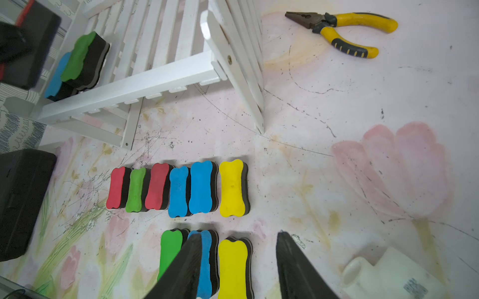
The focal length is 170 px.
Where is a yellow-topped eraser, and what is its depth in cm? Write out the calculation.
Pixel: (233, 170)
Opposite edges: (221, 188), (247, 187)
Span in the image = √((247 - 221)² + (188 - 187)²) = 26 px
Physical span ≈ 3.6 cm
Distance from the camera = focal length × physical span / span in the image = 170 × 3.6 / 26 = 23.5 cm
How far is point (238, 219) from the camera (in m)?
0.232
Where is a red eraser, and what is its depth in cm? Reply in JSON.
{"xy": [157, 200], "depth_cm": 26.9}
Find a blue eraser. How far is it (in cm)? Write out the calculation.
Pixel: (203, 200)
Opposite edges: (191, 187), (216, 187)
Span in the image = 216 - 191 = 25 px
Physical span ≈ 3.8 cm
Distance from the camera = focal length × physical span / span in the image = 170 × 3.8 / 25 = 25.8 cm
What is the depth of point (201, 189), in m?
0.245
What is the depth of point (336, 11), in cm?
26.9
